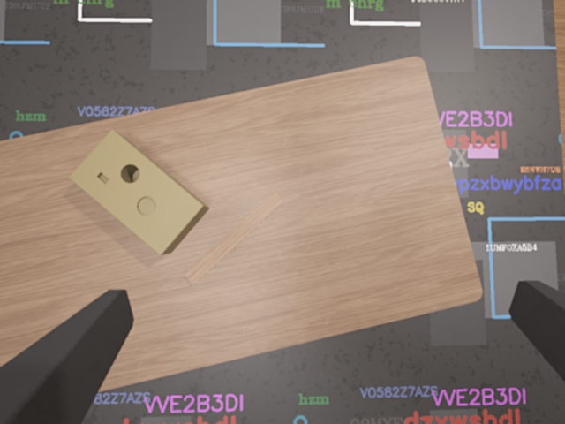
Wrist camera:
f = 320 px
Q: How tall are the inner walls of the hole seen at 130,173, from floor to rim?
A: 22 mm
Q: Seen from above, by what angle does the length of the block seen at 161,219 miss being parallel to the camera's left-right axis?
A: 40 deg
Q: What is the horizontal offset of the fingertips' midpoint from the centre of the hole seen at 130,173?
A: 142 mm
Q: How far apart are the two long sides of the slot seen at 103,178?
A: 5 mm
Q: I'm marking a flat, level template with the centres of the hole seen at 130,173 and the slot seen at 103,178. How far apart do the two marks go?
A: 21 mm
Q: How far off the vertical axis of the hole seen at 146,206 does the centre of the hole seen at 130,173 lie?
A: 29 mm
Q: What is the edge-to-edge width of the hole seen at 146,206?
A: 15 mm
